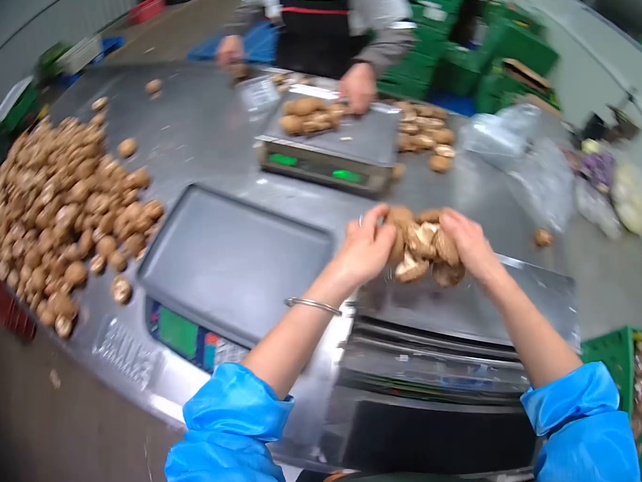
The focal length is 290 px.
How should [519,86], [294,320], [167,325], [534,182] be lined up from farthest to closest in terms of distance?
[519,86] > [534,182] > [167,325] > [294,320]

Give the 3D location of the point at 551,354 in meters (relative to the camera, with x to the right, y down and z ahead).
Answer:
(0.272, 0.143, 0.248)

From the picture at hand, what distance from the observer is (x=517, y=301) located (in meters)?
0.285

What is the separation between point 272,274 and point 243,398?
0.896ft

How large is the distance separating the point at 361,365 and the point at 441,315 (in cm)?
15.4

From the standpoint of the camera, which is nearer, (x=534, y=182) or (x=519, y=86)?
(x=534, y=182)

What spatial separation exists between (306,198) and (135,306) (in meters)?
0.509

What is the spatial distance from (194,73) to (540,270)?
4.544ft

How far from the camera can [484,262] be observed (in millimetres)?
314

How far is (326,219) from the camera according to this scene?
67.0 centimetres

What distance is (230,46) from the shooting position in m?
0.797

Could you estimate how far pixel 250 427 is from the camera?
8.95 inches

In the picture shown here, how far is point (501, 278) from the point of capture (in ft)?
0.986

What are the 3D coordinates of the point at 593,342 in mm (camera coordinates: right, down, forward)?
(728, 297, 489)

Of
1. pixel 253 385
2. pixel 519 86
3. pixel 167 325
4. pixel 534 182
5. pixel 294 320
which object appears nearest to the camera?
pixel 253 385

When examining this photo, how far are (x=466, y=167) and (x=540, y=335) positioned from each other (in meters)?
0.810

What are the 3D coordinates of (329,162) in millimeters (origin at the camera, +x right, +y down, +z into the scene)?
(19, -191, 687)

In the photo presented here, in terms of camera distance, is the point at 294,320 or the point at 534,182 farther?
the point at 534,182

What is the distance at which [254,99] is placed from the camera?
0.898 m

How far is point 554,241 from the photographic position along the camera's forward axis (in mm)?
747

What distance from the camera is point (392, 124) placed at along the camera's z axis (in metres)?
0.732

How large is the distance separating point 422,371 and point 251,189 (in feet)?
1.973
